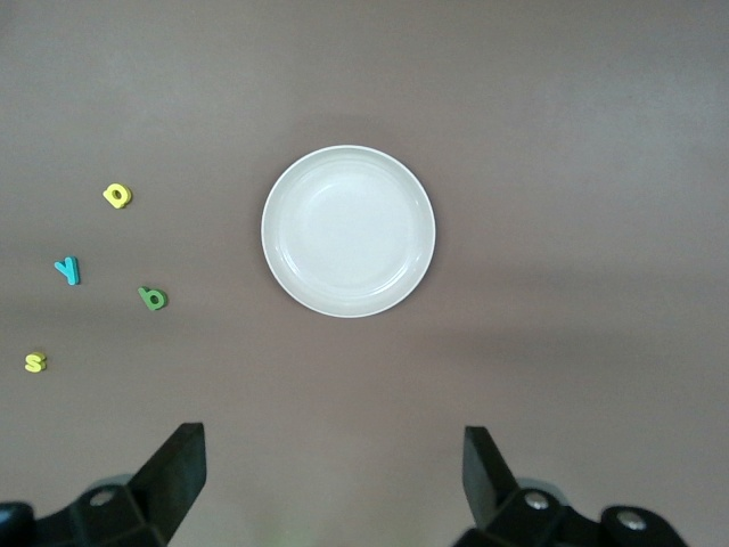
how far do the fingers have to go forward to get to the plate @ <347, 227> 36.9 centimeters
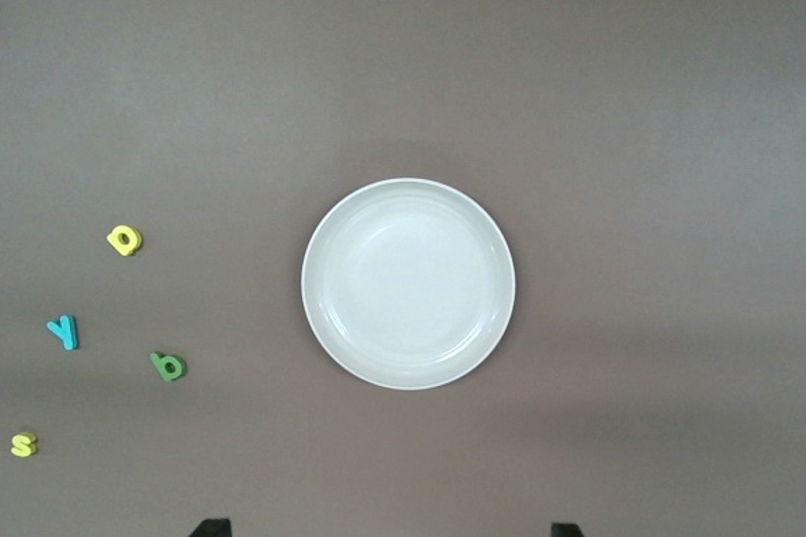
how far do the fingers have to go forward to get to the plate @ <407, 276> 36.9 centimeters
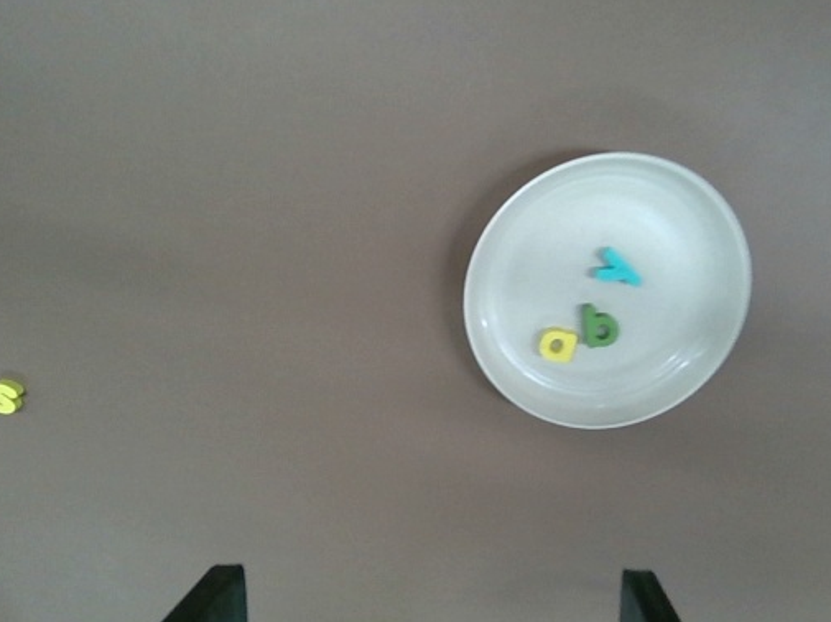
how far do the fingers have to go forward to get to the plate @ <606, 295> 30.4 centimeters
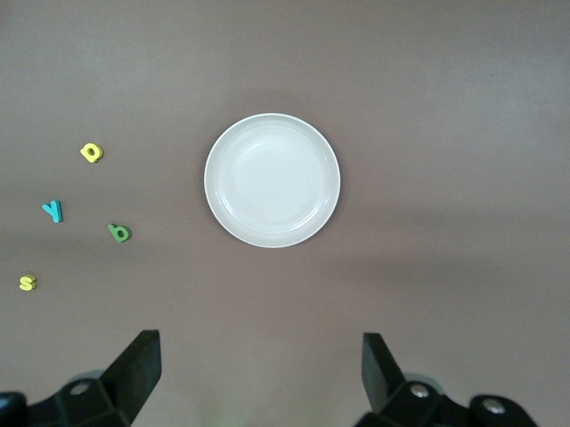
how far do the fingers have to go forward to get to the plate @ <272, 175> 36.9 centimeters
